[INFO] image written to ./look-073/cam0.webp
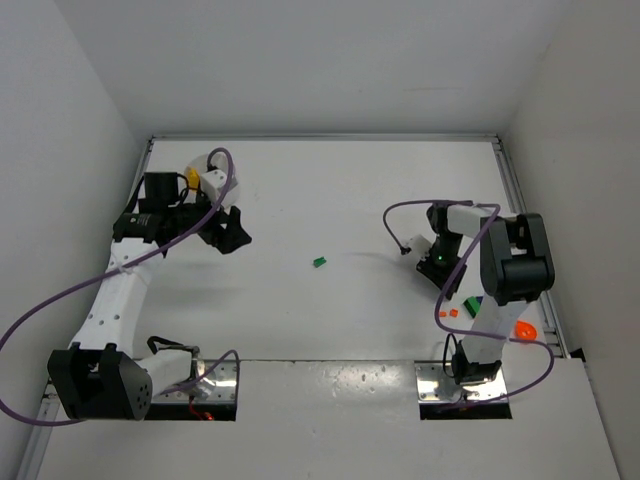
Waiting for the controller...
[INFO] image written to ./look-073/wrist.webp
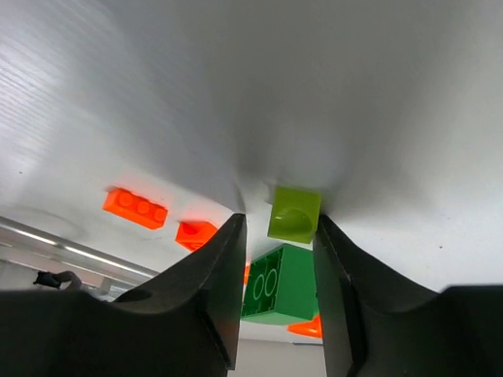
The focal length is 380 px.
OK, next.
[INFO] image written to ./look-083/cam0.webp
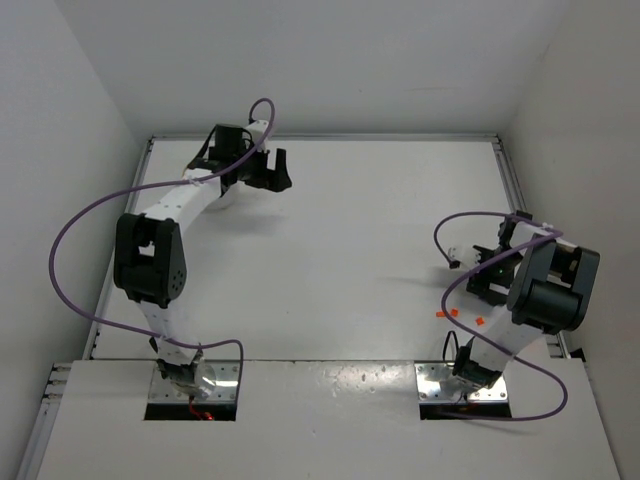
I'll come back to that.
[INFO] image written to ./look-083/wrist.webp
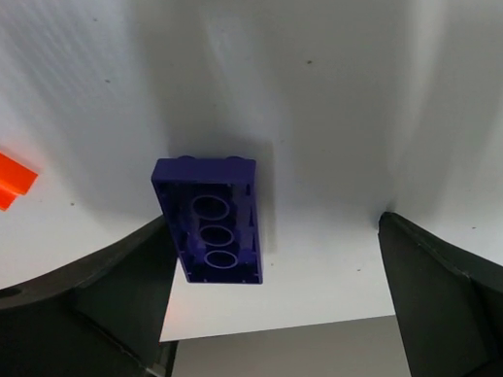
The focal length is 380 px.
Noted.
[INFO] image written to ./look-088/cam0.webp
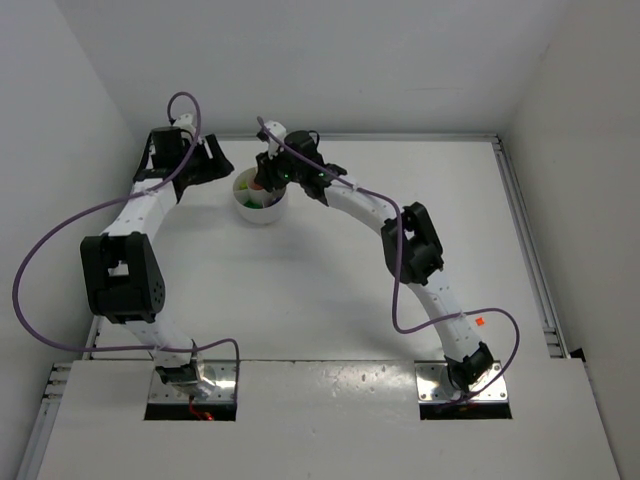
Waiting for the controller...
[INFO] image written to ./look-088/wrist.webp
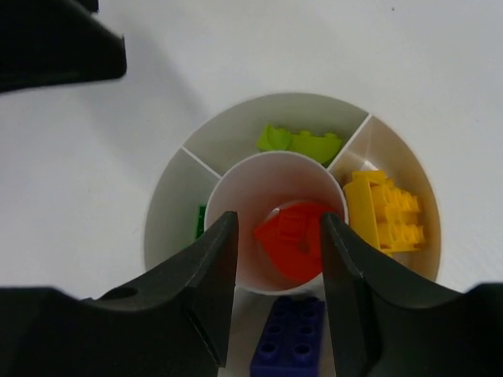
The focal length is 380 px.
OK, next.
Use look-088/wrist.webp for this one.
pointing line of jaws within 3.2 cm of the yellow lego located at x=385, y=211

no

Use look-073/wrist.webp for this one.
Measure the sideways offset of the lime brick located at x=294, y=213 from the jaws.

right by 0.6 cm

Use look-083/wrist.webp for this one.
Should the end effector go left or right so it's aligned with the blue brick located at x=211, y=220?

left

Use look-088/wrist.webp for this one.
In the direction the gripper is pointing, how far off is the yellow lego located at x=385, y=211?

~1.1 cm

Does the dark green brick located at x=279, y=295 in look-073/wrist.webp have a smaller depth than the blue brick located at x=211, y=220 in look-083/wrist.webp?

no

